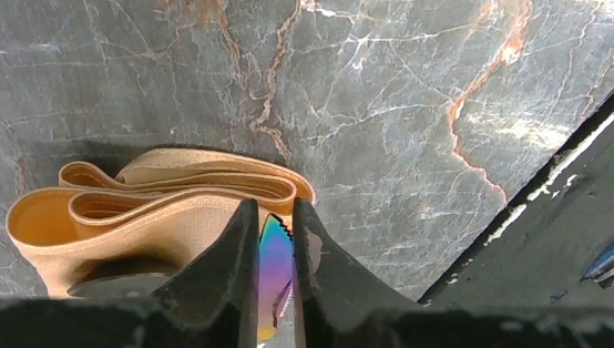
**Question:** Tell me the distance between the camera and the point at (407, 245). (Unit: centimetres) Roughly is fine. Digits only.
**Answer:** 22

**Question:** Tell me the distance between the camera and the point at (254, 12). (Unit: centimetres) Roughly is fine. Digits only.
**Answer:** 13

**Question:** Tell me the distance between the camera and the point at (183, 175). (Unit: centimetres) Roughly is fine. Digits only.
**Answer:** 17

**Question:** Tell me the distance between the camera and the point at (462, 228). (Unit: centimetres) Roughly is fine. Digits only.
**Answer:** 22

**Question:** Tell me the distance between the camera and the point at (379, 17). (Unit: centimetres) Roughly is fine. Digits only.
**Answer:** 14

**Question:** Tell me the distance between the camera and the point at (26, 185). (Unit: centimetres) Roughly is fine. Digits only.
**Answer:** 18

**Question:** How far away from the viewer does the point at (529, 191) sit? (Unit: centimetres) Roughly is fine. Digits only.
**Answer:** 20

